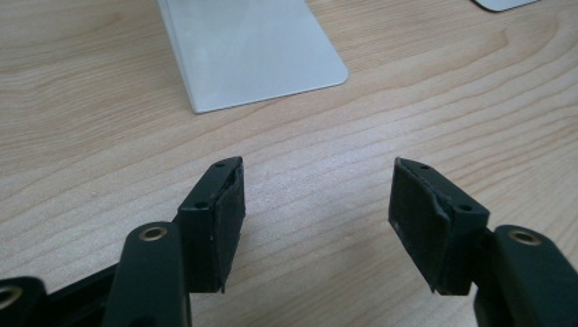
the surface at [224, 26] to the surface at [510, 184] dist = 17.2 cm
the surface at [222, 60] distance from viewpoint = 16.0 cm
the surface at [401, 263] depth estimate = 11.2 cm
